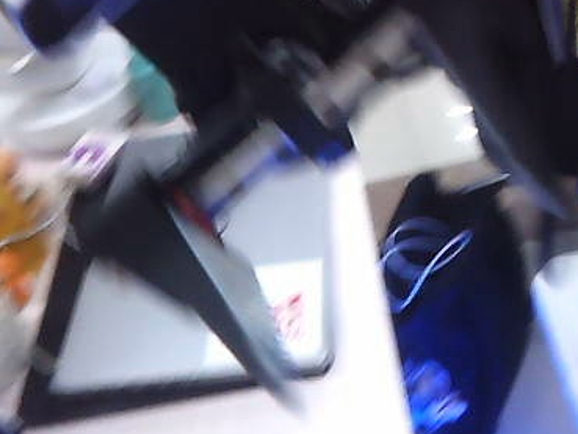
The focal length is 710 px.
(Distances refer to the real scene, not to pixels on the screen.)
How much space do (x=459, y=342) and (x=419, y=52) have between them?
0.94 meters

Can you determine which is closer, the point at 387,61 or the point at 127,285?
the point at 387,61

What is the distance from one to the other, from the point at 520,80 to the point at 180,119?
2.126 feet

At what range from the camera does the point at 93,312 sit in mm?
643

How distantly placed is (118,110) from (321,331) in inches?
15.99

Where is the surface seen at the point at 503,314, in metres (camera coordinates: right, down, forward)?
(0.353, 0.160, 1.169)

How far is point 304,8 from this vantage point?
0.23 metres

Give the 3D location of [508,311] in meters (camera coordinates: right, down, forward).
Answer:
(0.365, 0.157, 1.182)

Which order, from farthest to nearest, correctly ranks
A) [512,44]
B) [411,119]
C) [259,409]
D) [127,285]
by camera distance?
[411,119]
[127,285]
[259,409]
[512,44]

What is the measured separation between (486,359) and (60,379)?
748 millimetres

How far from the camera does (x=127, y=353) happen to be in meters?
0.60

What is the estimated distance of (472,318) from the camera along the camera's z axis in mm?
1094

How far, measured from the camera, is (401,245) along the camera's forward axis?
1.15 metres

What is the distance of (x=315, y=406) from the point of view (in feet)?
1.77

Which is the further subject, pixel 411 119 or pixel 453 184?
pixel 411 119

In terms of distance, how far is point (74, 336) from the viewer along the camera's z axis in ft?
2.06

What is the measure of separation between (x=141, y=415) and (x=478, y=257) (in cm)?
66.5

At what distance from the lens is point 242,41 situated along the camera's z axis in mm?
229

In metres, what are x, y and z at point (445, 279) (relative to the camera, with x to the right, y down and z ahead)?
(0.236, 0.095, 1.069)

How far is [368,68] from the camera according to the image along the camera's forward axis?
23.2cm

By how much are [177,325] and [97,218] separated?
395 millimetres

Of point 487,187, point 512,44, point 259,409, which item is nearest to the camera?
point 512,44
